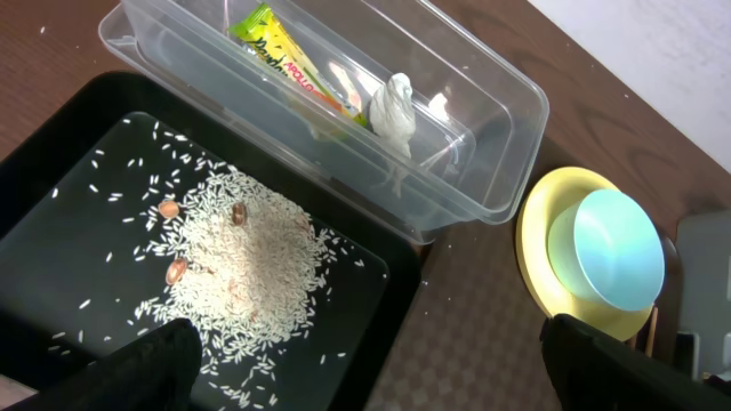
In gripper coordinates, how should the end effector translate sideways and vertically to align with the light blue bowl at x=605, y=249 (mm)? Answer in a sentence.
The in-plane displacement from the gripper axis to the light blue bowl at x=605, y=249 amounts to 261mm to the right and 146mm down.

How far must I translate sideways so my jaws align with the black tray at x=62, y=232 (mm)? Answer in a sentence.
To line the gripper up with the black tray at x=62, y=232, it needs to move 214mm to the left.

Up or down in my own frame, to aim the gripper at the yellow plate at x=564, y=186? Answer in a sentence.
To aim directly at the yellow plate at x=564, y=186, the end effector must shift, in its own frame, down.

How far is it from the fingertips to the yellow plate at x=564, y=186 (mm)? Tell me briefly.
Distance from the fingertips to the yellow plate at x=564, y=186: 403mm.

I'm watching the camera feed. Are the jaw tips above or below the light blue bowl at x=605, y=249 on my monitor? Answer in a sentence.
In the picture, the jaw tips are below the light blue bowl at x=605, y=249.

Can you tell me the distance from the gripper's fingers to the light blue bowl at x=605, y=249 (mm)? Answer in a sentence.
The distance separating the light blue bowl at x=605, y=249 from the fingertips is 407mm.

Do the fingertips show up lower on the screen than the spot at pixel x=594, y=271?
Yes.

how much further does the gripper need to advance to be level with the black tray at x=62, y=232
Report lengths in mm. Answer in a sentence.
The remaining forward travel before the fingers are even with the black tray at x=62, y=232 is 150mm.

